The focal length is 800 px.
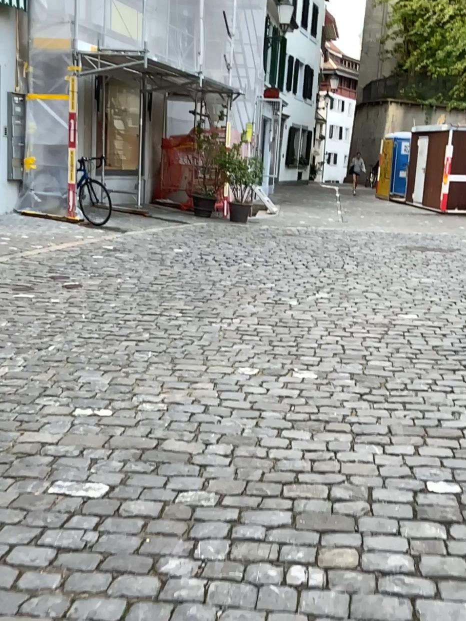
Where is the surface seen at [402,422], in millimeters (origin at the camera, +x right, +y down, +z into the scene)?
(821, 540, 3801)

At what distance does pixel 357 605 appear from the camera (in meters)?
2.24

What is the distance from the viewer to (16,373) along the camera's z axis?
14.8ft

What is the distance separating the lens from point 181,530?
2697mm

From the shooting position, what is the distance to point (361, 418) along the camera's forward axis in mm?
3853

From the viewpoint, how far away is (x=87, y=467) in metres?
3.23

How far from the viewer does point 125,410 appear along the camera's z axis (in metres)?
3.91

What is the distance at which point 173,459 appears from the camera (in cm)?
332

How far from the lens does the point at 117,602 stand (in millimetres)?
2265

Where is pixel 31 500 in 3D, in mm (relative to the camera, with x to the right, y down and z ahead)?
(-745, 703, 2916)

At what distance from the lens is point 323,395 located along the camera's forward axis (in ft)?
13.8

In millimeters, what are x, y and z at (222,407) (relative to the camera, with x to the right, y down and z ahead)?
(-53, 488, 3990)
